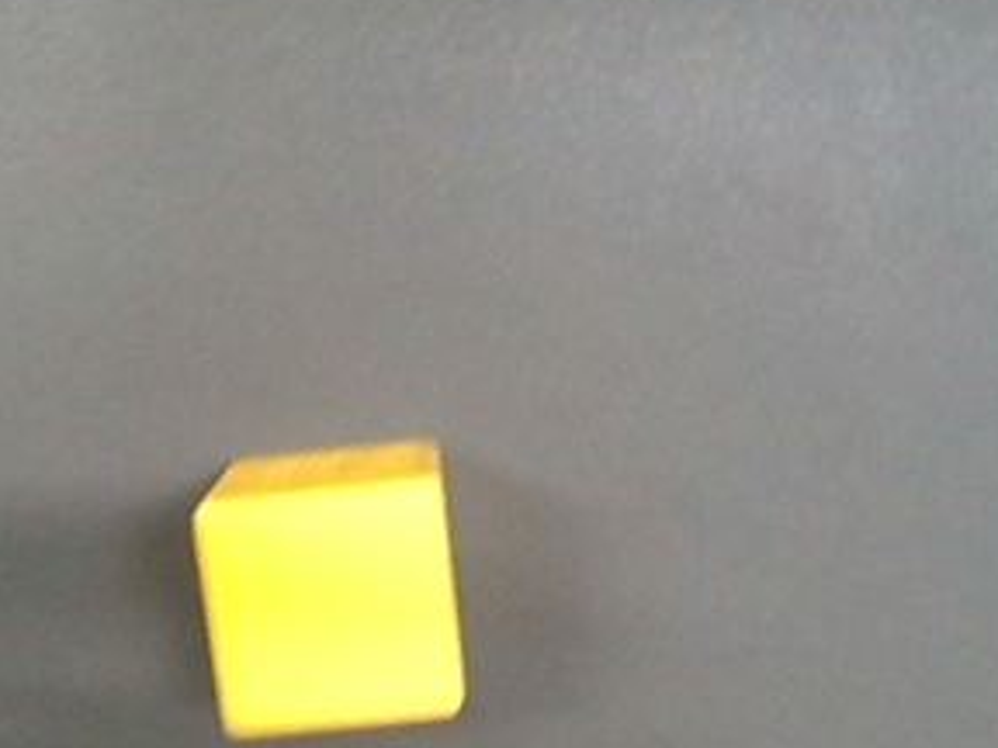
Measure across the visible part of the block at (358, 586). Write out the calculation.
Real size ≈ 5.0 cm
Edge pixels: (205, 603), (453, 577)
Size in the image = √((453 - 205)² + (603 - 577)²) = 249 px
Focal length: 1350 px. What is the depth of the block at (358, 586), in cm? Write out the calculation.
Depth = focal length × real size / size in the image = 1350 × 5.0 / 249 = 27.1 cm
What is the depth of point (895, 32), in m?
0.293
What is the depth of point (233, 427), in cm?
31.6
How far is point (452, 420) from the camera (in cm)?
31.3
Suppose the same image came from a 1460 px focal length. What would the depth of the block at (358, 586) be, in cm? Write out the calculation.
Depth = focal length × real size / size in the image = 1460 × 5.0 / 249 = 29.3 cm
